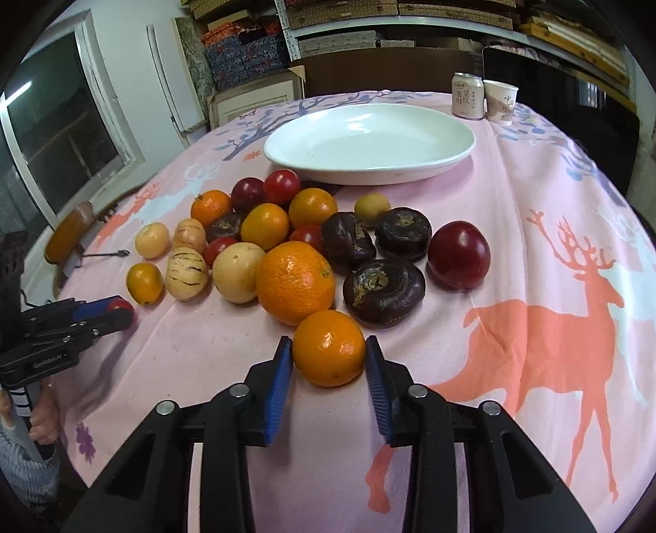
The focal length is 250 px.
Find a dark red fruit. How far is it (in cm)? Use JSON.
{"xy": [458, 250], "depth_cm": 13.0}
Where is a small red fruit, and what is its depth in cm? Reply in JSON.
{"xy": [281, 184], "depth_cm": 18.4}
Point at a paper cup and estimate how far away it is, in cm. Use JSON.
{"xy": [499, 95], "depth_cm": 28.4}
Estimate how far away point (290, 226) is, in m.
0.194
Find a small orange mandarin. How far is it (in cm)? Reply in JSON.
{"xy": [329, 348], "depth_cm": 10.8}
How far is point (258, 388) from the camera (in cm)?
8.0
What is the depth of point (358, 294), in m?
0.139
